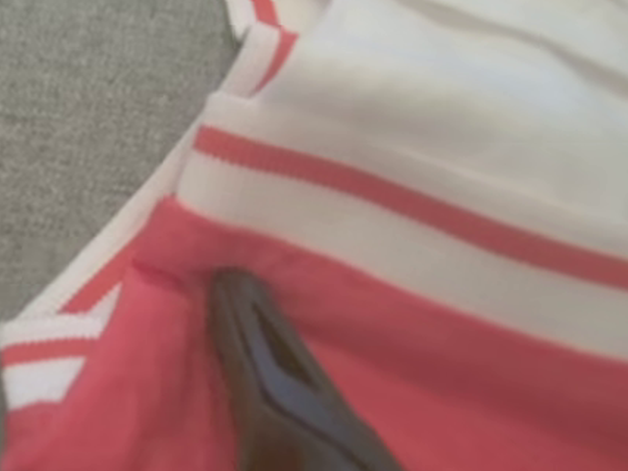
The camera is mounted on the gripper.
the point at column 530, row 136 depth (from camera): 10.8 centimeters
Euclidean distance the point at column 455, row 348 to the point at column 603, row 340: 1.8 centimeters
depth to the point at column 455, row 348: 10.2 centimeters
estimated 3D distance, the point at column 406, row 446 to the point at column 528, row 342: 2.1 centimeters
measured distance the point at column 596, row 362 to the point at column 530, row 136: 3.0 centimeters
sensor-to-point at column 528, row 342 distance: 10.4 centimeters
